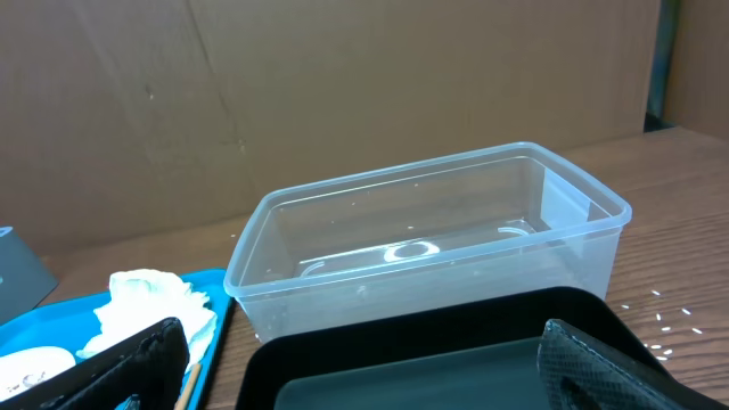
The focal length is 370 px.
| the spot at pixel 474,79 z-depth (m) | 0.565 |
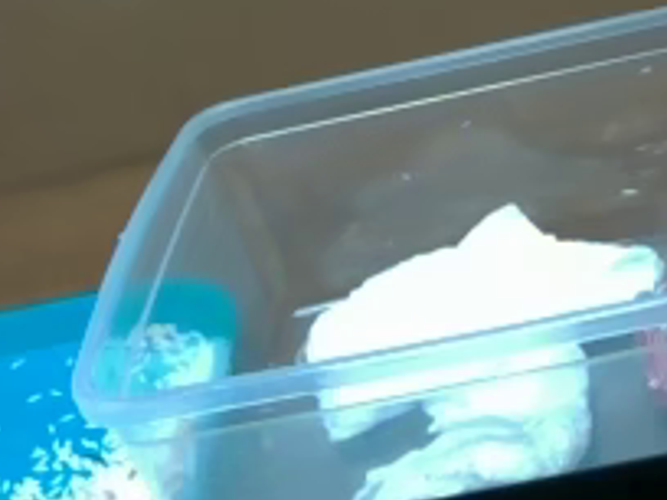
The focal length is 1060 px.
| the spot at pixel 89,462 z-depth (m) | 0.423 |
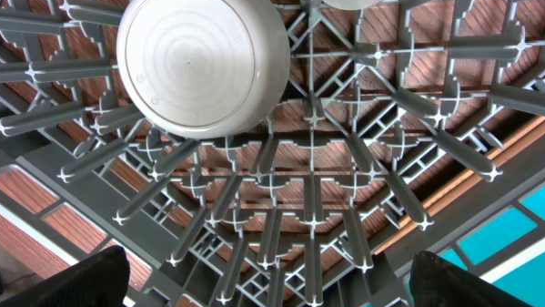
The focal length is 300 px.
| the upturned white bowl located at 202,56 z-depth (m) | 0.176 |
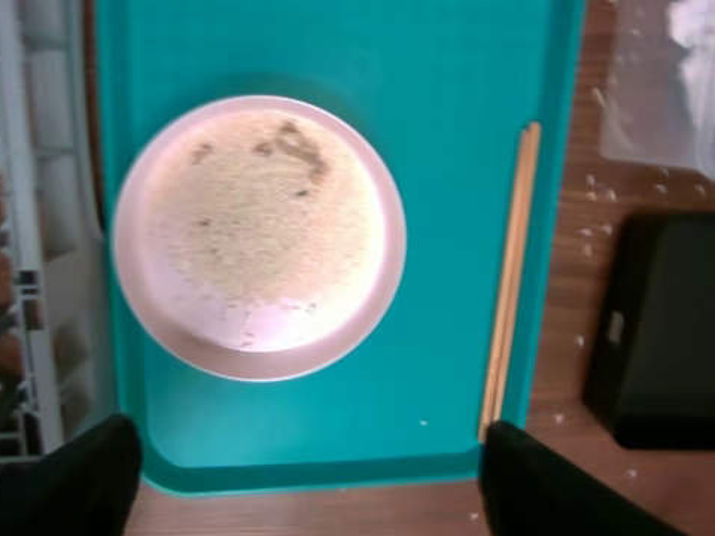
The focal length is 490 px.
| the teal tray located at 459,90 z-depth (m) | 0.335 |
